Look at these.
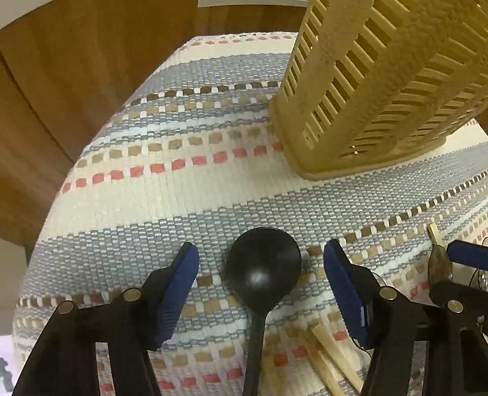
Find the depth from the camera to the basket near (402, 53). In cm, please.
5.6
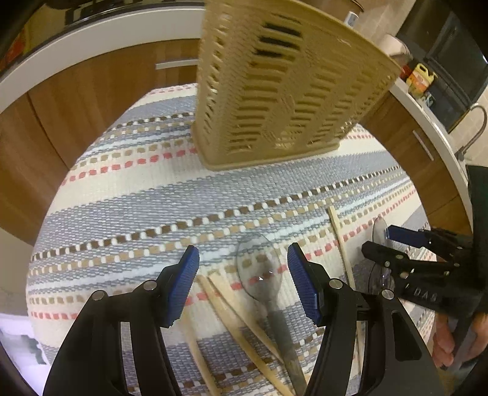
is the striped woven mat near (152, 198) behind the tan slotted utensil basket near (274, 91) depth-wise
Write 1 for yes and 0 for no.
1
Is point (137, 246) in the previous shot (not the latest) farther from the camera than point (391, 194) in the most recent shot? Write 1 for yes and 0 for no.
0
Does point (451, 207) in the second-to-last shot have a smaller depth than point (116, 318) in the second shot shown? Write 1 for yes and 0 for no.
0
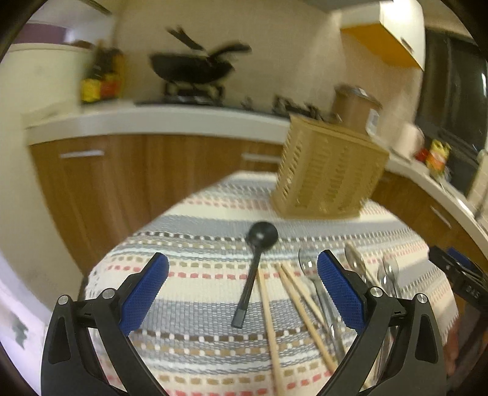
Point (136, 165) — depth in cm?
37.8
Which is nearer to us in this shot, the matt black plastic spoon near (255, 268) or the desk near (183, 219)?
matt black plastic spoon
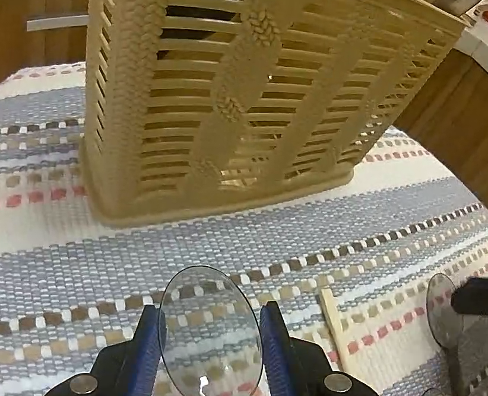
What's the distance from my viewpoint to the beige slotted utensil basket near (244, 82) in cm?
13.1
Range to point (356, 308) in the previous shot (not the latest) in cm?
6.1
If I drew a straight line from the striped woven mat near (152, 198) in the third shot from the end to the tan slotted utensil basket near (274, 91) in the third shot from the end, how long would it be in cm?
12.0
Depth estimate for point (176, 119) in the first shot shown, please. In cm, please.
14.9
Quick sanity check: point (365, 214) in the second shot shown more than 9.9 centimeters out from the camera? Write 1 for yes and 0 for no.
1
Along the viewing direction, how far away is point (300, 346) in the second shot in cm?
11.3
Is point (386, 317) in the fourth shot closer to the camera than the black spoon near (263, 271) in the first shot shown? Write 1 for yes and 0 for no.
0
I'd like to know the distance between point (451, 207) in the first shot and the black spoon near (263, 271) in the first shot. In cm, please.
18.2
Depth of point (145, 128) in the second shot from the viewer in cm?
16.5
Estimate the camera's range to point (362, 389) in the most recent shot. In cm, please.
7.3
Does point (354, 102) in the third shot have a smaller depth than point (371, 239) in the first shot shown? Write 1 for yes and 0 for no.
0
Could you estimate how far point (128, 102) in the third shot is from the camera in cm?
44.5
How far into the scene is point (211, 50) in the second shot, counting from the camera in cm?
8.2
